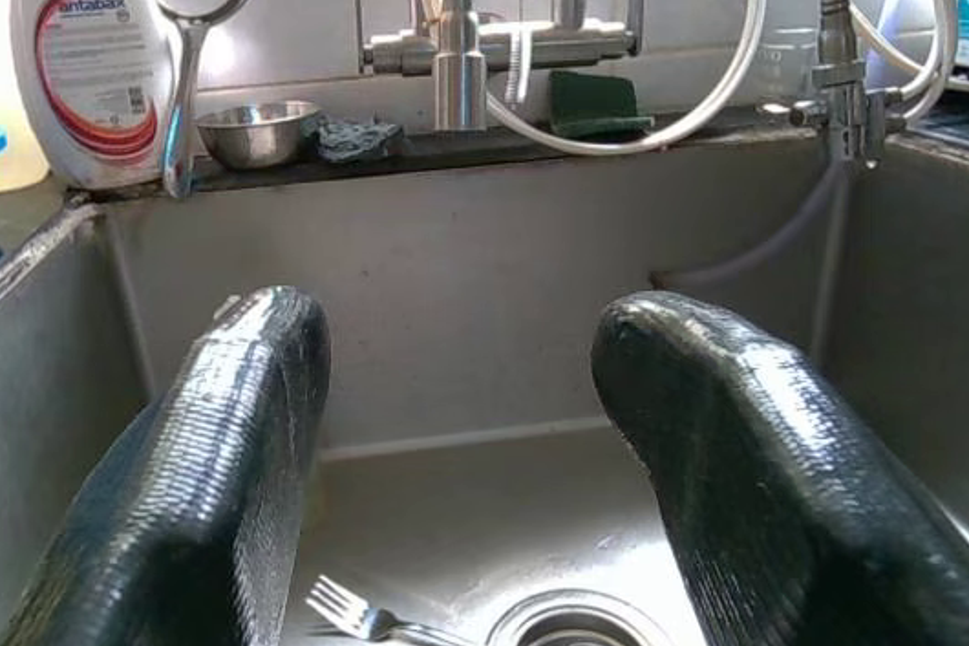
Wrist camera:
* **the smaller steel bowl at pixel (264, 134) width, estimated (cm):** 7
